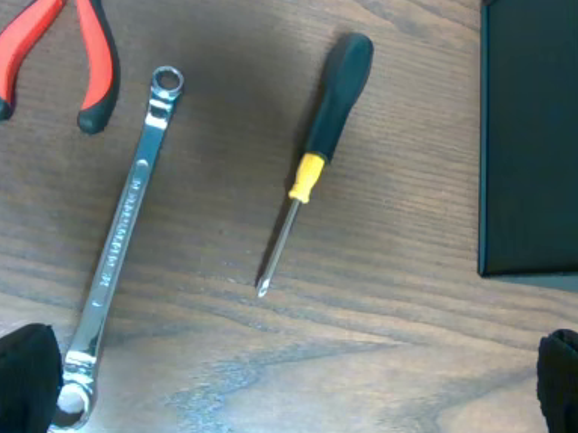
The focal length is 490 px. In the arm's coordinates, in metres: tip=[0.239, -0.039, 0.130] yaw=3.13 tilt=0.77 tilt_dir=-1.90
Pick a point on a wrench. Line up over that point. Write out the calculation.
Wrench: pixel (77, 394)
Going straight down, the gripper lands at: (205, 332)
Gap right in the picture ≈ -0.052 m
Gap up in the picture ≈ -0.026 m
Picture right, in the arm's axes = (cos(yaw), sin(yaw)) = (cos(3.13), sin(3.13)) = (-1.000, 0.012)
Picture up, in the arm's axes = (-sin(yaw), cos(yaw)) = (-0.012, -1.000)
Move = gap right · picture right + gap up · picture up = -0.052 · (-1.000, 0.012) + (-0.026) · (-0.012, -1.000) = (0.052, 0.025) m
New position = tip + move = (0.239, -0.039) + (0.052, 0.025) = (0.291, -0.014) m
Length of the move = √(0.052² + 0.025²) = 0.058 m
Lined up before moving (within 0.02 m)? 0.058 ≥ 0.02, so no
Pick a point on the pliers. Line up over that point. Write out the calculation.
Pliers: pixel (14, 44)
Going straight down, the gripper lands at: (205, 332)
Gap right in the picture ≈ -0.095 m
Gap up in the picture ≈ 0.125 m
Picture right, in the arm's axes = (cos(yaw), sin(yaw)) = (cos(3.13), sin(3.13)) = (-1.000, 0.012)
Picture up, in the arm's axes = (-sin(yaw), cos(yaw)) = (-0.012, -1.000)
Move = gap right · picture right + gap up · picture up = -0.095 · (-1.000, 0.012) + 0.125 · (-0.012, -1.000) = (0.093, -0.126) m
New position = tip + move = (0.239, -0.039) + (0.093, -0.126) = (0.332, -0.165) m
Length of the move = √(0.093² + (-0.126)²) = 0.157 m
Lined up before moving (within 0.02 m)? 0.157 ≥ 0.02, so no
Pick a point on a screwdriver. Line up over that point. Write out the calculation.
Screwdriver: pixel (349, 59)
Going straight down, the gripper lands at: (205, 332)
Gap right in the picture ≈ 0.064 m
Gap up in the picture ≈ 0.140 m
Picture right, in the arm's axes = (cos(yaw), sin(yaw)) = (cos(3.13), sin(3.13)) = (-1.000, 0.012)
Picture up, in the arm's axes = (-sin(yaw), cos(yaw)) = (-0.012, -1.000)
Move = gap right · picture right + gap up · picture up = 0.064 · (-1.000, 0.012) + 0.140 · (-0.012, -1.000) = (-0.066, -0.139) m
New position = tip + move = (0.239, -0.039) + (-0.066, -0.139) = (0.173, -0.178) m
Length of the move = √((-0.066)² + (-0.139)²) = 0.154 m
Lined up before moving (within 0.02 m)? 0.154 ≥ 0.02, so no
